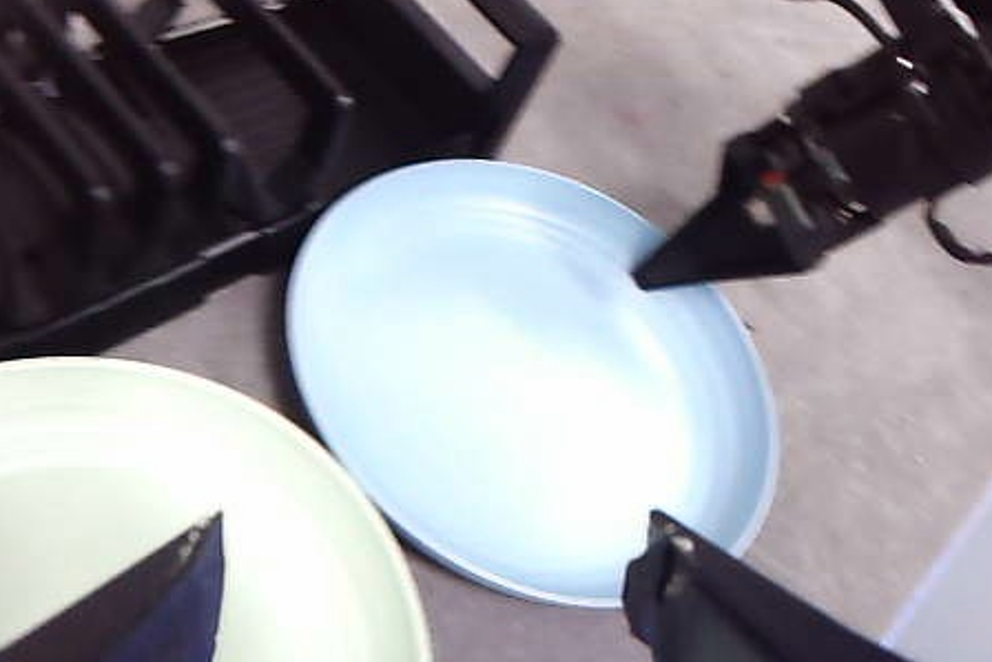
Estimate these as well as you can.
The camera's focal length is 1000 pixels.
The three-part move needed to put the fingertips on the plate rack at (89, 169) is 104 mm left, 15 mm up and 193 mm forward.
